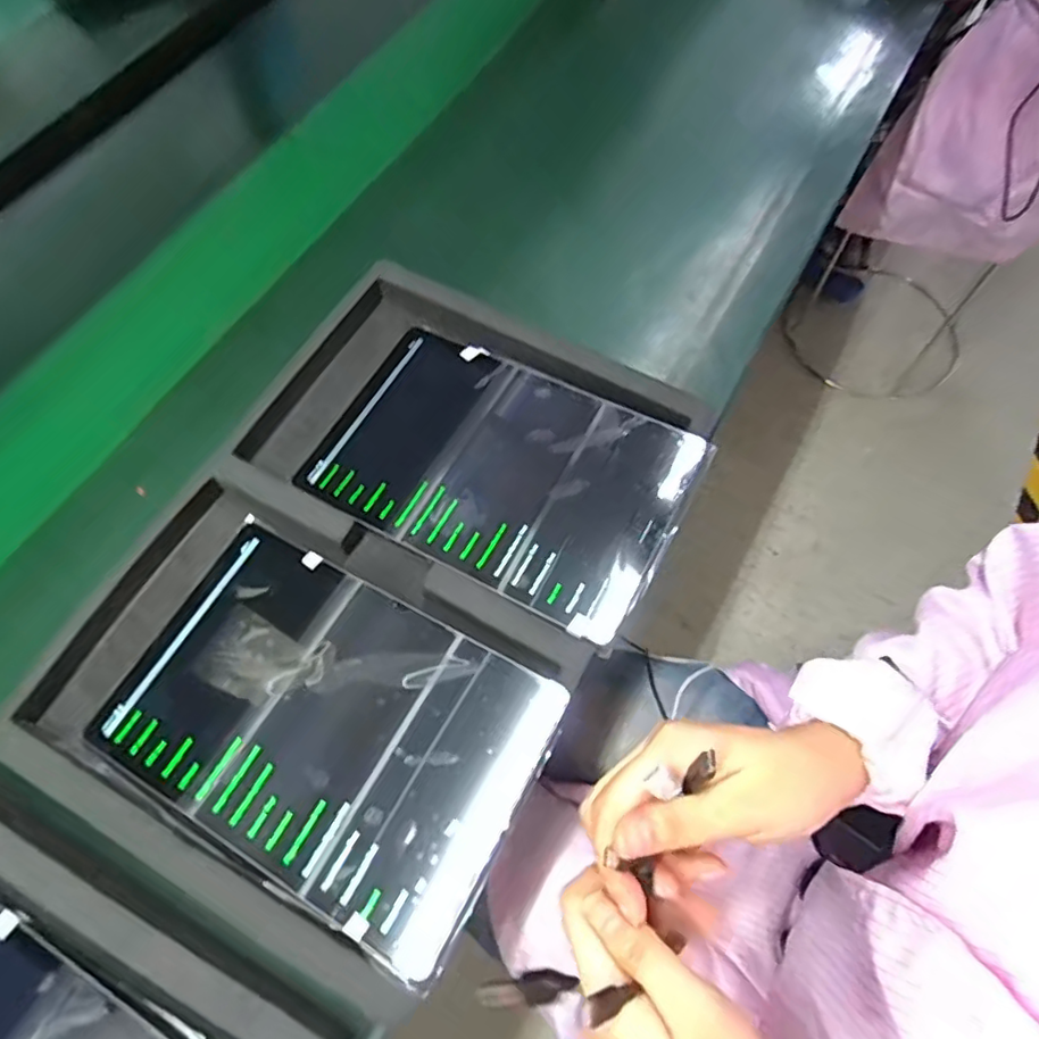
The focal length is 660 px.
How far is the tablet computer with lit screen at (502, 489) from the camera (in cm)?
47.5
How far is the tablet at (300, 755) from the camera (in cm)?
40.3
